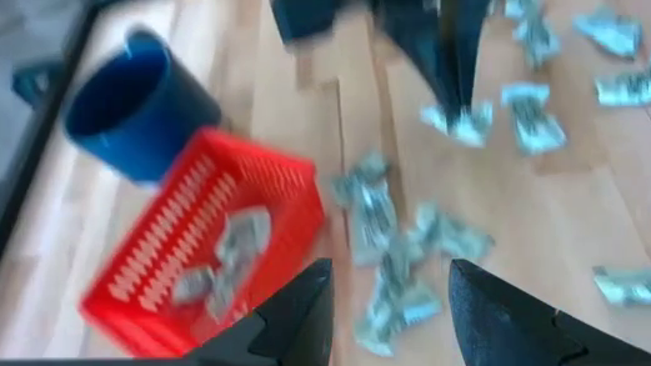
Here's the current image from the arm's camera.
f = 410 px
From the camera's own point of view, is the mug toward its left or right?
Left.

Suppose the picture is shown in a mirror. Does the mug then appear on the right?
Yes.

